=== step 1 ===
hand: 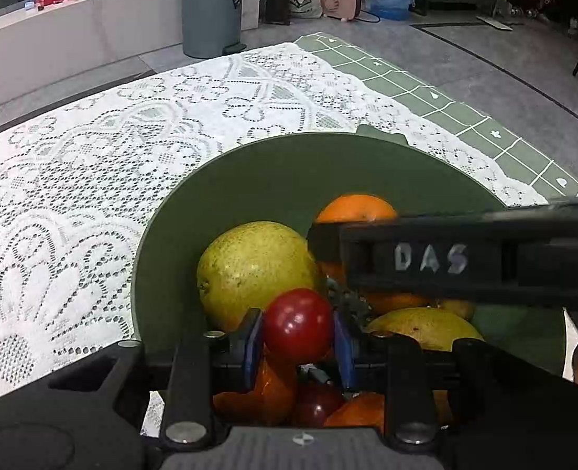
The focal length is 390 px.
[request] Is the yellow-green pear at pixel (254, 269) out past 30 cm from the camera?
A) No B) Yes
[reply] A)
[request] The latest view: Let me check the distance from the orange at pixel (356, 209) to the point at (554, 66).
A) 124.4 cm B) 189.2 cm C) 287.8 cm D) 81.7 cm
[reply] C)
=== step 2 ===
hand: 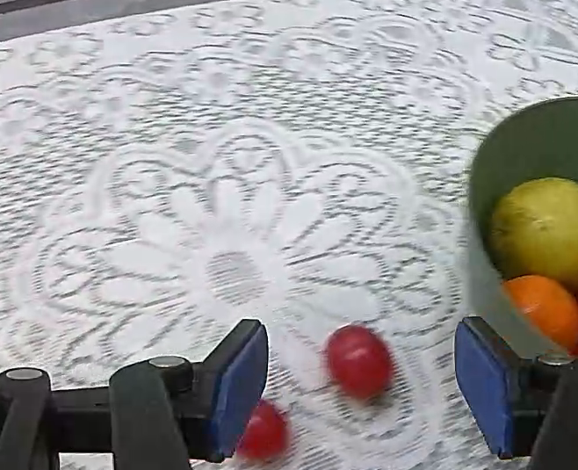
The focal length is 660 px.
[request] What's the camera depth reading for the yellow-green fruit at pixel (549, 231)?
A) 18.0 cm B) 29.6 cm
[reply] B)
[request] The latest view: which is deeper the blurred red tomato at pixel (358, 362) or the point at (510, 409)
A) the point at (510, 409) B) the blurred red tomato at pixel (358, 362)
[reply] B)
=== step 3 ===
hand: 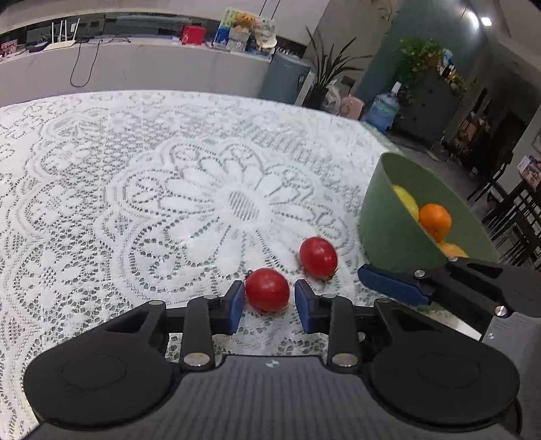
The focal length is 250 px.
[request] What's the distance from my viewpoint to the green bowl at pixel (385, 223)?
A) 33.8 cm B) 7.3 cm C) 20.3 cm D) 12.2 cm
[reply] C)
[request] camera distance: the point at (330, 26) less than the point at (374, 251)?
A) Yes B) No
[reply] B)
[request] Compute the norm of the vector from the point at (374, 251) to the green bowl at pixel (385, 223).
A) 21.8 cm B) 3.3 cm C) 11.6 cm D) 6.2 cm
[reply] B)
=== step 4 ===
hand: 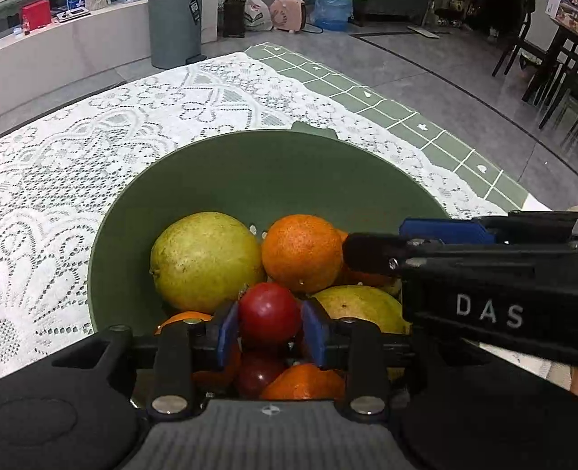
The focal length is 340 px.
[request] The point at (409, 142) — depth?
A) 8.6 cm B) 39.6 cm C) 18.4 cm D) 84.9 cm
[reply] B)
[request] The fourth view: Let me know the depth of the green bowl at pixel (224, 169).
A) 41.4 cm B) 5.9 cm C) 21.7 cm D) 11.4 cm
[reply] C)
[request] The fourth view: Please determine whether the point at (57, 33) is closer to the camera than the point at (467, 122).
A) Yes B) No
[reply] A)
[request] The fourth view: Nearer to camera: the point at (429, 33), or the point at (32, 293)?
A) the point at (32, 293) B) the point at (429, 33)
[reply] A)
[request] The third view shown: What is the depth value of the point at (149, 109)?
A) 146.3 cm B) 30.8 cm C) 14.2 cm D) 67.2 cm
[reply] B)
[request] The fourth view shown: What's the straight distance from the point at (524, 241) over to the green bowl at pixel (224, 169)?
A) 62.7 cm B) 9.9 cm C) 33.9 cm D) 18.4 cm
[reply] D)
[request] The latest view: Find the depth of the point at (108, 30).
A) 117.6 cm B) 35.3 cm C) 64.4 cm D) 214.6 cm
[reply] A)
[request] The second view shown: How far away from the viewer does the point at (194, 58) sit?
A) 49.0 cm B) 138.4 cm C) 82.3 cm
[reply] A)
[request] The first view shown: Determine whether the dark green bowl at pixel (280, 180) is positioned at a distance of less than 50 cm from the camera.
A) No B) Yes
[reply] B)
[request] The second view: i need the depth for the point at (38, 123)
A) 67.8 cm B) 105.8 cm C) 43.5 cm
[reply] C)
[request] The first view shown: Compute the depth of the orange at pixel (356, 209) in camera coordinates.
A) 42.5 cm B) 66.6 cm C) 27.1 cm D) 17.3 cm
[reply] D)
